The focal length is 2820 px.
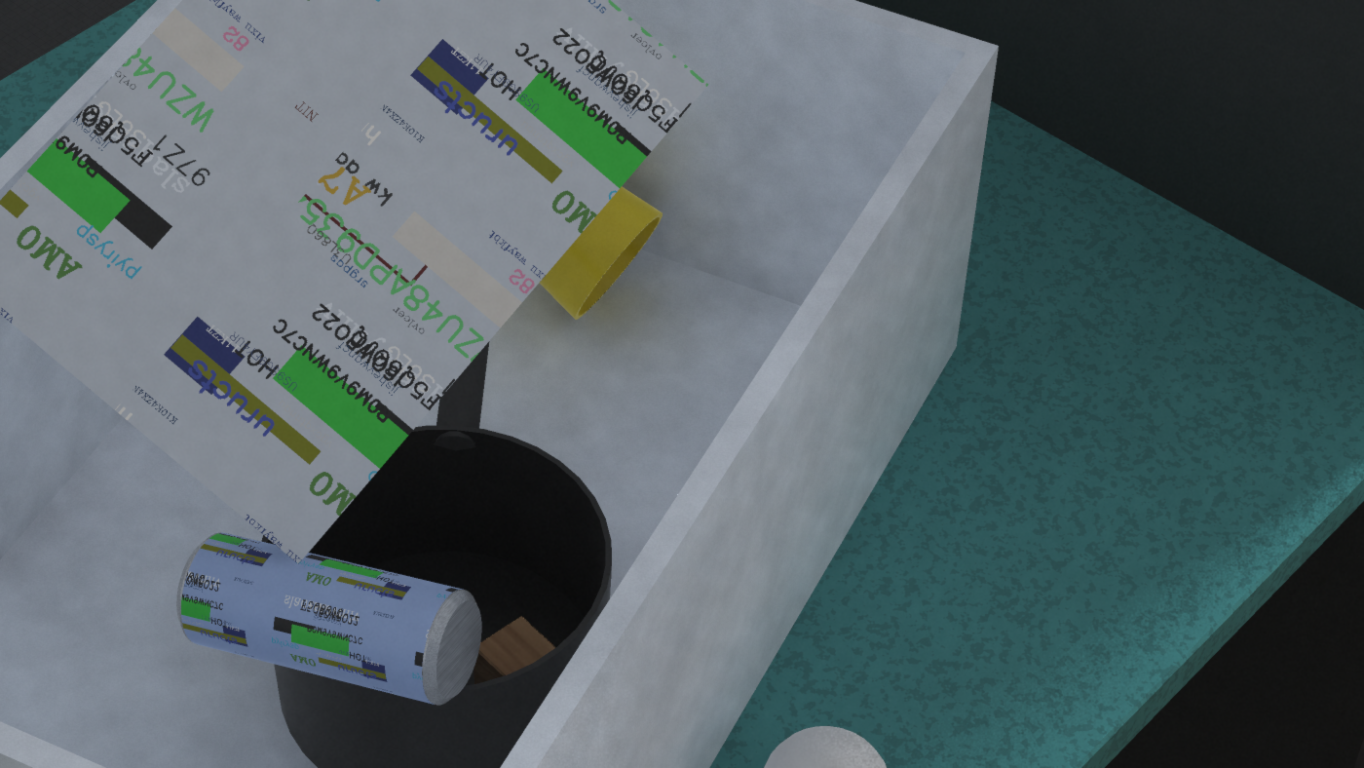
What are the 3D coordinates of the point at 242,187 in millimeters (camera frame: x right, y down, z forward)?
(-203, -90, 1297)

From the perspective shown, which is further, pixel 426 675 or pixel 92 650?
pixel 92 650

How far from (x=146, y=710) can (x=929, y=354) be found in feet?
1.519

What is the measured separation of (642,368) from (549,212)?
10.90 inches

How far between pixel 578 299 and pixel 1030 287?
272mm

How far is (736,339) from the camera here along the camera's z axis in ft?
5.248

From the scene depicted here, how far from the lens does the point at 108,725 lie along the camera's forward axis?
1399 millimetres

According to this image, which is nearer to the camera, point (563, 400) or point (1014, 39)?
point (563, 400)

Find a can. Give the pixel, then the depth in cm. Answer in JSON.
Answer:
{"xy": [330, 618], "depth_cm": 126.1}

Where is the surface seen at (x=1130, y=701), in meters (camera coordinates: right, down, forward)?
(0.228, 0.161, 1.432)

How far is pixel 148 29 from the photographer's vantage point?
4.710ft

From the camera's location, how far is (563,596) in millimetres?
1460

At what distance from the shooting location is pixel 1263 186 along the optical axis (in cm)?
163.7

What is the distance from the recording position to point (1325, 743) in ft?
6.147

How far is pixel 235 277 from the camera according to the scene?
4.237 ft

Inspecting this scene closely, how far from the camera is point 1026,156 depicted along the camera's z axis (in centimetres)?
172.1

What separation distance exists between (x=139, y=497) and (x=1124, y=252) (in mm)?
590

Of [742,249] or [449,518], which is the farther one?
[742,249]
